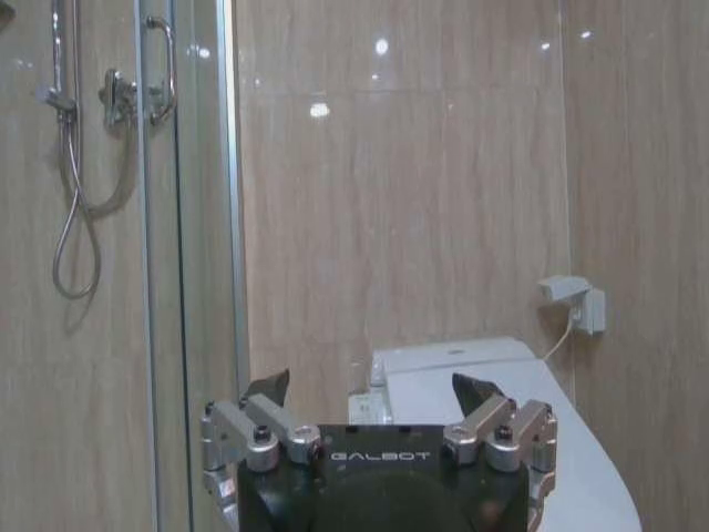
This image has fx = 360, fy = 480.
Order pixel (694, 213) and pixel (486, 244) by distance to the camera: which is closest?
pixel (694, 213)
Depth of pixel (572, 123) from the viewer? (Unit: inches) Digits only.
44.0
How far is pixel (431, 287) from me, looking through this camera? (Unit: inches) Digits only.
43.3
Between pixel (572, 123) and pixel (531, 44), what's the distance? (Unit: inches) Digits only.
9.2
